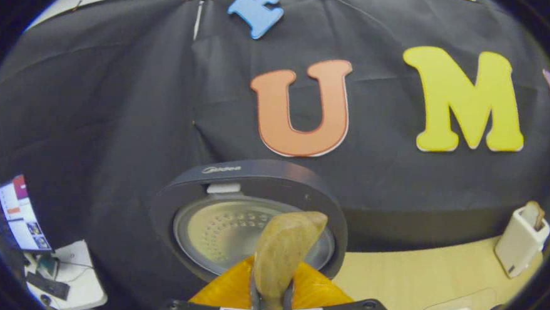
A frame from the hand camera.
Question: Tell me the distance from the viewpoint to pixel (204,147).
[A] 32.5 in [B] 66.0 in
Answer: [A] 32.5 in

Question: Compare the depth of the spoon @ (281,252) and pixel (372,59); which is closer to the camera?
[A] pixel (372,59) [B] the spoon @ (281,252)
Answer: [B] the spoon @ (281,252)

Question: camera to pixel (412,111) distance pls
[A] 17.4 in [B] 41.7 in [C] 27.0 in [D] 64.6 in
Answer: [A] 17.4 in

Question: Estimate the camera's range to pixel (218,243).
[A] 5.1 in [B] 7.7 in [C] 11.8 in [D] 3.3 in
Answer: [B] 7.7 in

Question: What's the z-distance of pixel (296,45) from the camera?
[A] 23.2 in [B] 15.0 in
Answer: [A] 23.2 in

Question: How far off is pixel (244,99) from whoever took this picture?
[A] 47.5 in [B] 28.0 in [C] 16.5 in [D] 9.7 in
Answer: [B] 28.0 in

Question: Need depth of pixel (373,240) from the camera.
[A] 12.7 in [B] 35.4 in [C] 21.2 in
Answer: [C] 21.2 in

